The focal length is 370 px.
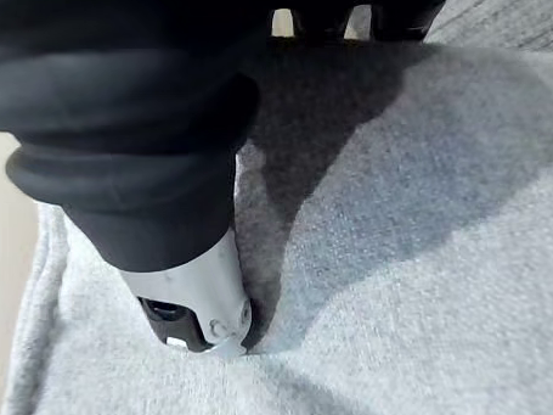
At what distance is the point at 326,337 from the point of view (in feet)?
0.30

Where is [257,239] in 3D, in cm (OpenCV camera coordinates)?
(-0.5, 0.8, 9.8)

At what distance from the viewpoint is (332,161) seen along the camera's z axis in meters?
0.09

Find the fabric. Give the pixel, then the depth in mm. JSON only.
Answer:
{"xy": [425, 292], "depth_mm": 90}

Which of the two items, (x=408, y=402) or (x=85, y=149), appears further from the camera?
(x=408, y=402)

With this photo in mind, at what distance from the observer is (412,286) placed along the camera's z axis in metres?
0.09

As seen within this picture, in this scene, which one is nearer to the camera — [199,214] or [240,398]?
[199,214]

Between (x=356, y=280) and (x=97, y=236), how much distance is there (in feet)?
0.20

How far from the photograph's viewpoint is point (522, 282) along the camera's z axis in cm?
8.7

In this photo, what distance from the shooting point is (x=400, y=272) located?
0.299 feet

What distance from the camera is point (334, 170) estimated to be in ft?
0.31

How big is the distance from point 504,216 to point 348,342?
48mm

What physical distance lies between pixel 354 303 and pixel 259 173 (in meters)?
0.04

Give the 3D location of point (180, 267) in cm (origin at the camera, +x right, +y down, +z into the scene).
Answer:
(-1.8, 1.1, 6.7)

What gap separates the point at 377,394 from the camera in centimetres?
8.6

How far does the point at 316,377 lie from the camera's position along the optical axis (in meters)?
0.09

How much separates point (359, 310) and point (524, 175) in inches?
2.04

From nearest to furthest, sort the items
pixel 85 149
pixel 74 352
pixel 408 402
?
pixel 85 149
pixel 408 402
pixel 74 352
